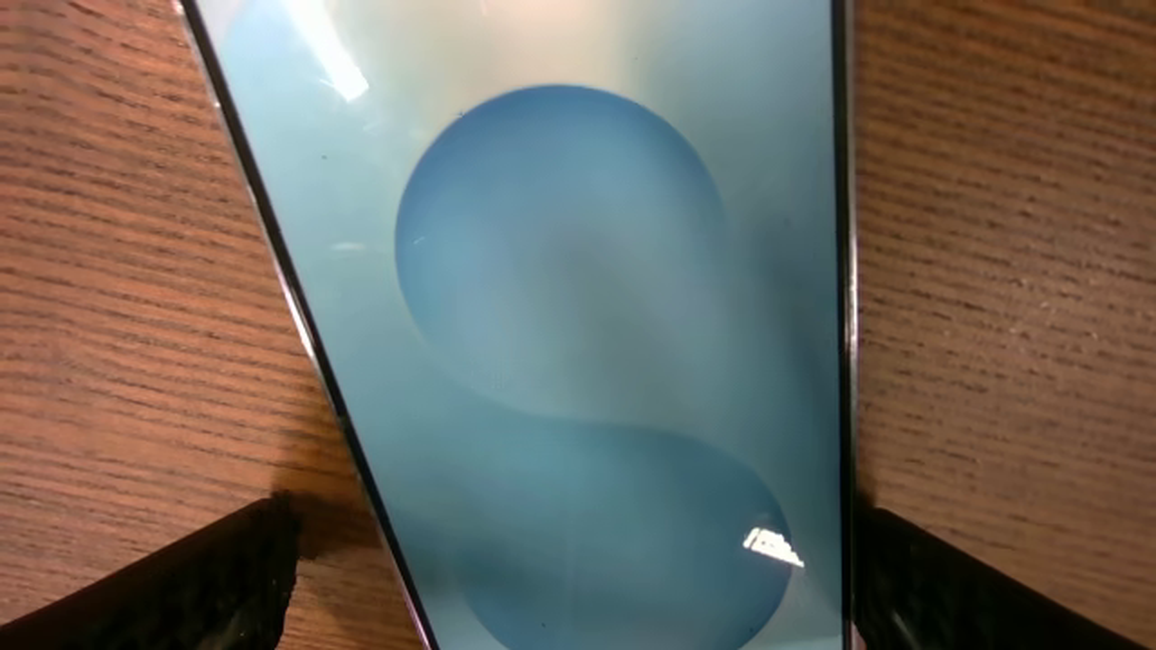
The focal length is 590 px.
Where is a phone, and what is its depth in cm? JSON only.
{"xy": [548, 168], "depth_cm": 7.5}
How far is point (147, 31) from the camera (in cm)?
7.0
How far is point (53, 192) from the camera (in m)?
0.077
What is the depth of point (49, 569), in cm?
10.0
